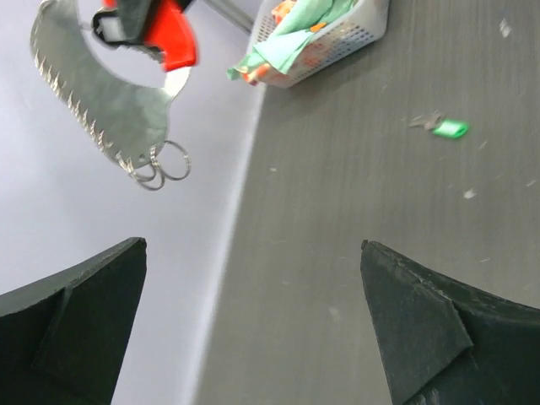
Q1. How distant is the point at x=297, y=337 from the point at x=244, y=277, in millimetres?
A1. It comes to 199 millimetres.

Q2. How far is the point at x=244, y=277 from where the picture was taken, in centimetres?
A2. The camera is 73.0 centimetres from the point at x=244, y=277.

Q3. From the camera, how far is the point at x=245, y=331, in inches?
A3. Roughly 26.2 inches.

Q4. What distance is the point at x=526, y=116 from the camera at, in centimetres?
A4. Roughly 42.2 centimetres.

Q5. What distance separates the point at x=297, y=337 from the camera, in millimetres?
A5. The depth is 566 millimetres.

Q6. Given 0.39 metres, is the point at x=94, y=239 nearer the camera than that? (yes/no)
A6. no

